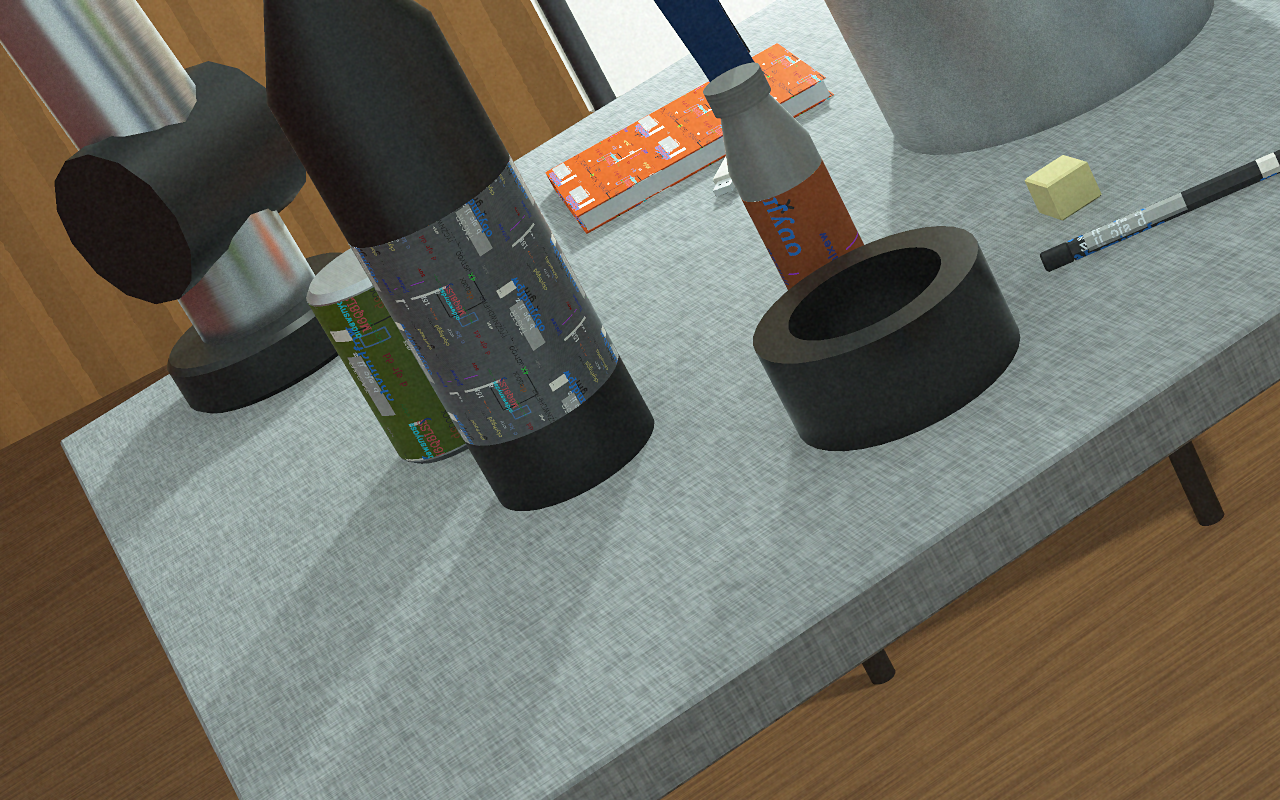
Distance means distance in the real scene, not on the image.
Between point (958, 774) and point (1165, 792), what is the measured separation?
0.24m

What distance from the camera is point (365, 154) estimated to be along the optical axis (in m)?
1.14

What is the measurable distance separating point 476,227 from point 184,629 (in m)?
0.29

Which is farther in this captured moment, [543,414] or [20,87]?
[20,87]

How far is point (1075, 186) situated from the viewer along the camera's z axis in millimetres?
1216

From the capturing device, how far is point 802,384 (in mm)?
1105

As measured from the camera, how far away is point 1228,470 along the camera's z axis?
2.66m

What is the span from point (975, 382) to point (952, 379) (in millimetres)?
12

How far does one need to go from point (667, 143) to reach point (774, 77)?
3.24 inches

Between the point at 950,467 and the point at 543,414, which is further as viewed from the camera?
the point at 543,414

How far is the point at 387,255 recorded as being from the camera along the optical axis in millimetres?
1165

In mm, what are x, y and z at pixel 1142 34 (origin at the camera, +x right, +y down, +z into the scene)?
(267, -194, 1322)

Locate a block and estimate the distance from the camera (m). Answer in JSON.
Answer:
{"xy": [1063, 187], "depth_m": 1.214}

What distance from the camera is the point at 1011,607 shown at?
8.637 feet

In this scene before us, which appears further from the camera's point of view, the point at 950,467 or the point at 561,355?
the point at 561,355

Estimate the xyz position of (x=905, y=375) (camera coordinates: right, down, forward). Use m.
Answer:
(0.116, -0.011, 1.087)

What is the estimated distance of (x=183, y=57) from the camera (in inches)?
183.07

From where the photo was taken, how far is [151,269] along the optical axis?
1.54m
